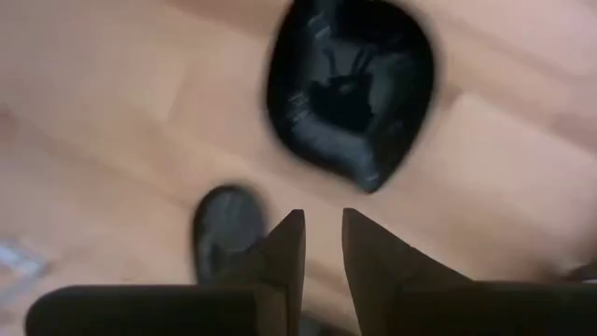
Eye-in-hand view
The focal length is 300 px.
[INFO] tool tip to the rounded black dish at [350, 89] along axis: 8 cm
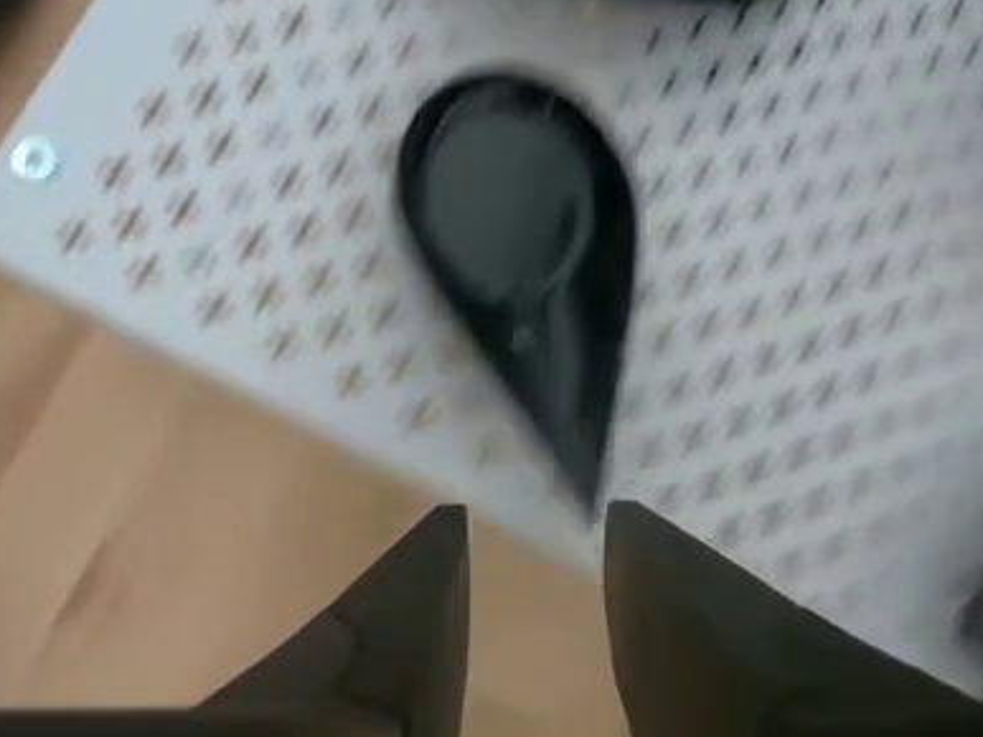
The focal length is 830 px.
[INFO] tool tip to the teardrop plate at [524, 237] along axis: 7 cm
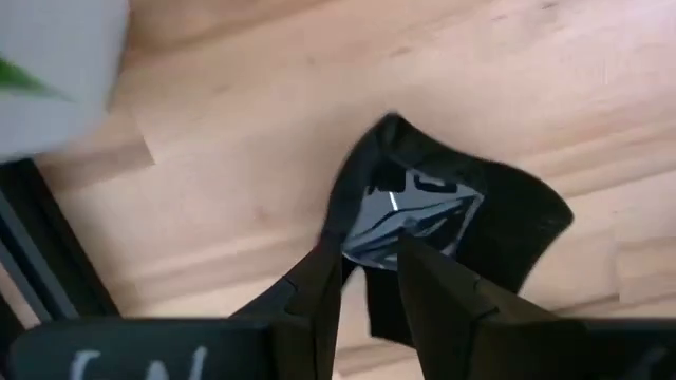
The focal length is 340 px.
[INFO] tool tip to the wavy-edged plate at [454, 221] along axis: 3 cm
